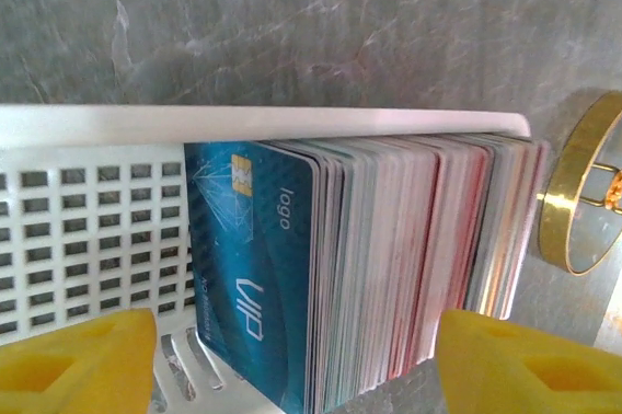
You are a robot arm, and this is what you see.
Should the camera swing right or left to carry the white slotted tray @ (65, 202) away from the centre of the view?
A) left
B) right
B) right
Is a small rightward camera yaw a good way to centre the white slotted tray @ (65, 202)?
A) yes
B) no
B) no
